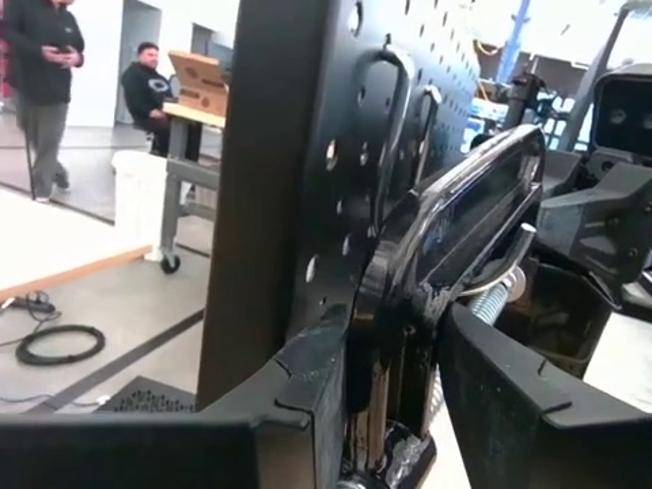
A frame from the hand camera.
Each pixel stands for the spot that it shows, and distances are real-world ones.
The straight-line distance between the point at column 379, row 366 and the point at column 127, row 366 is 2062 millimeters.
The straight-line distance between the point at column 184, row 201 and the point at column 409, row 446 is 2992 millimeters.
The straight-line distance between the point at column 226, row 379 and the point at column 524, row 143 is 115 millimeters.
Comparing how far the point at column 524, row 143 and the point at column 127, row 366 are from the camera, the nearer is the point at column 524, row 143.
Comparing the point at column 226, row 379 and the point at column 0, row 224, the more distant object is the point at column 0, row 224.
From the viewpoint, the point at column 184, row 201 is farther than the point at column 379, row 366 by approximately 2837 millimeters.
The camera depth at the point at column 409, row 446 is 112 millimeters.
